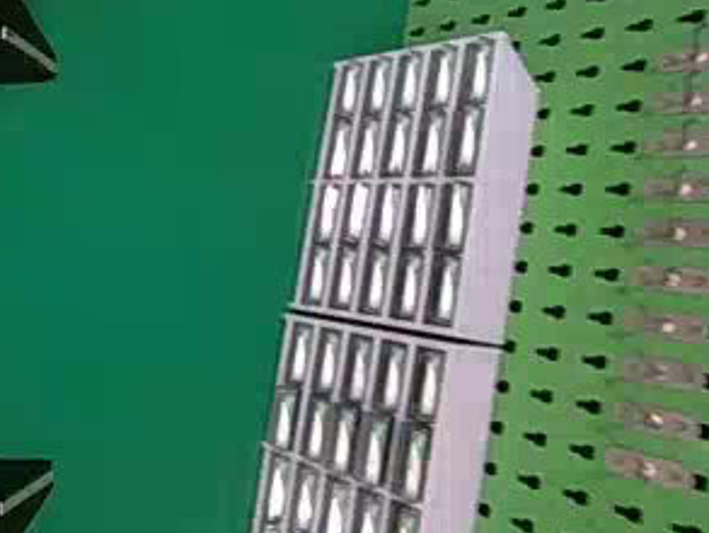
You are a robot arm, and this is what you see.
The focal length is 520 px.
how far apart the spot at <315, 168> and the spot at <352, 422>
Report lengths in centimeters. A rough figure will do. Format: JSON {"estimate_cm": 32}
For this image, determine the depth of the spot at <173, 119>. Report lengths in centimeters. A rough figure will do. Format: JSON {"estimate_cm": 51}
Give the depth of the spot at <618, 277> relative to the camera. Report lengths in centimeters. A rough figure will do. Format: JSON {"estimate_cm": 62}
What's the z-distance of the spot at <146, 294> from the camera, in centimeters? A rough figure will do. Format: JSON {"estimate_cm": 51}
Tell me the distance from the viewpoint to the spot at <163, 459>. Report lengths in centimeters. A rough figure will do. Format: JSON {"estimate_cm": 54}
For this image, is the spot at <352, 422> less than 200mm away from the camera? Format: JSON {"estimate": false}
